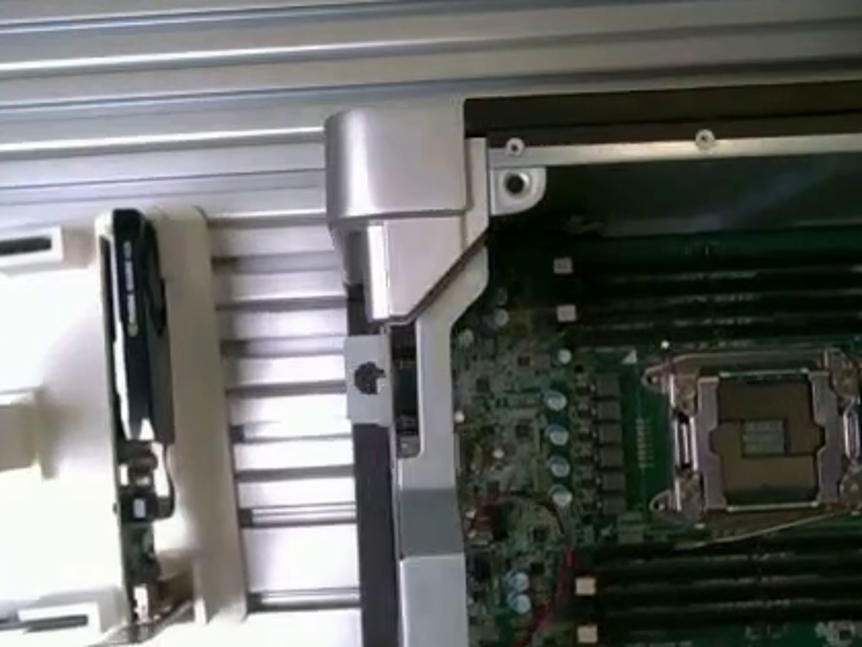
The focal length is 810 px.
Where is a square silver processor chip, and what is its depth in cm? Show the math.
Pixel: (766, 422)
Edge pixels: (673, 438), (859, 429)
Size in the image = sqrt((859 - 673)**2 + (438 - 429)**2) = 186 px
Real size ~ 8.2 cm
Distance from the camera = focal length * real size / size in the image = 810 * 8.2 / 186 = 35.7 cm
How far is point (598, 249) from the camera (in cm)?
36.0
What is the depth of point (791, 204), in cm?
32.0
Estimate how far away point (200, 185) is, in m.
0.388
